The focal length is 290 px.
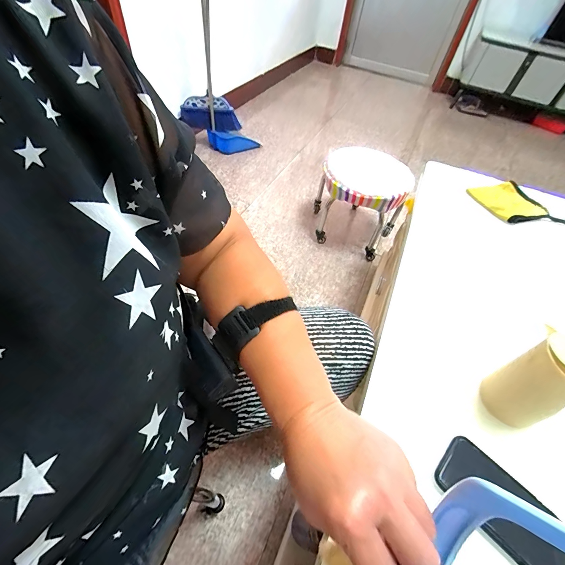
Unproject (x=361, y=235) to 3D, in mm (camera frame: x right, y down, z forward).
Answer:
(351, -210, 1288)

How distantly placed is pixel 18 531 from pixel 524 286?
3.197 feet

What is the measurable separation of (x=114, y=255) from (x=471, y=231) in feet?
2.84

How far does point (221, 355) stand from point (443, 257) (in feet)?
2.81

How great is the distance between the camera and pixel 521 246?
2.369 ft

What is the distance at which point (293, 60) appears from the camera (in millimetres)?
2150

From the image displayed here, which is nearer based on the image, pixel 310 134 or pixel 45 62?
pixel 45 62

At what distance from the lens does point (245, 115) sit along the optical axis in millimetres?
1722

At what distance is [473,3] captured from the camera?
1.94 metres

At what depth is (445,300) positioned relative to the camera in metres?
0.92

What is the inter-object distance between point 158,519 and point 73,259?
29.4 cm

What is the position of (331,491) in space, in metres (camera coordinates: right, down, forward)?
(0.031, 0.133, 0.185)

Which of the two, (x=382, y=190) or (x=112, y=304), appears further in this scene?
(x=382, y=190)

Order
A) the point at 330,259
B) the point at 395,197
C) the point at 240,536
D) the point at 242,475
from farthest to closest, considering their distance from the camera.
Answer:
the point at 330,259 > the point at 395,197 > the point at 242,475 > the point at 240,536

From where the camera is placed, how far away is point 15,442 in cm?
17.2

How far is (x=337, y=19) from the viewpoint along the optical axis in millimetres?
2152

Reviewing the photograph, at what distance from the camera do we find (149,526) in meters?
0.29

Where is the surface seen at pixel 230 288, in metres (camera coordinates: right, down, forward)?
(-0.050, 0.006, 0.283)

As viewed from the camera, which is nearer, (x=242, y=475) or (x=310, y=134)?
(x=242, y=475)

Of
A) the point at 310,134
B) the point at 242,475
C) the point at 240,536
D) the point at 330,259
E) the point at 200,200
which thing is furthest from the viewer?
the point at 310,134

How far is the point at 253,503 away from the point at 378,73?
105.47 inches

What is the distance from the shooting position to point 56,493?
172 millimetres

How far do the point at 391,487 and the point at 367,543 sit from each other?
34 millimetres
